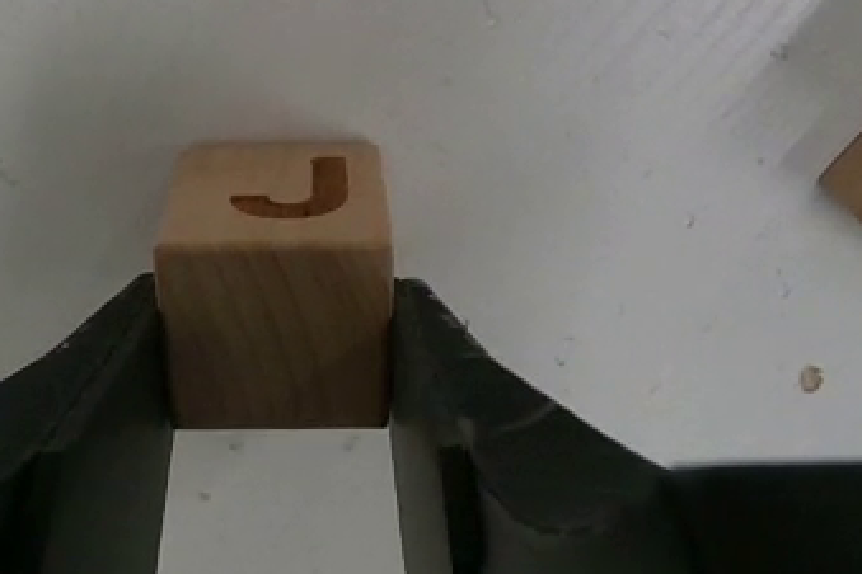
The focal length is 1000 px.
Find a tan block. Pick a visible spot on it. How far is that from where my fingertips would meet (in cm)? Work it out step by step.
Where the fingertips would meet: at (278, 298), depth ≈ 14.9 cm
Tan block: at (273, 265), depth ≈ 12.2 cm
Ahead = object depth − fingertip depth = 12.2 − 14.9 = -2.7 cm
Right of the fingertips ≈ 0.0 cm
Down from the fingertips ≈ -0.7 cm
Total distance = √(ahead² + right² + down²) = √((-2.7)² + 0.0² + (-0.7)²) = 2.8 cm
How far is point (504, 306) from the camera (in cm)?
16.0
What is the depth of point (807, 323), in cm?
16.2
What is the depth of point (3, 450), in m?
0.08
